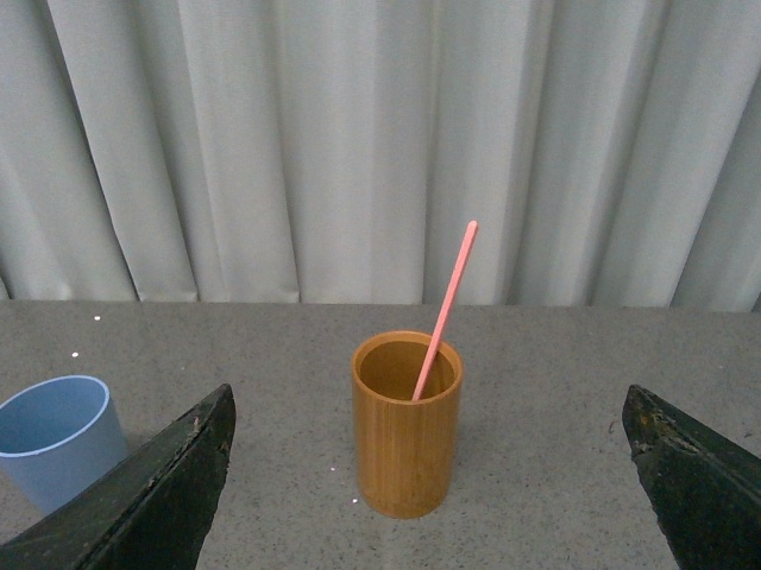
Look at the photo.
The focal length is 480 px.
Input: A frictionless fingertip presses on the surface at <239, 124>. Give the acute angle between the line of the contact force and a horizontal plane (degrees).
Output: 3°
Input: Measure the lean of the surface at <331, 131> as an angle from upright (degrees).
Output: 1°
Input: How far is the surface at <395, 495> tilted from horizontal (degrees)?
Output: 90°
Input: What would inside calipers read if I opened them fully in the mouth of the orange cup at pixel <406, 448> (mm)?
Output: 72 millimetres
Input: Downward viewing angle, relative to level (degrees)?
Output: 30°
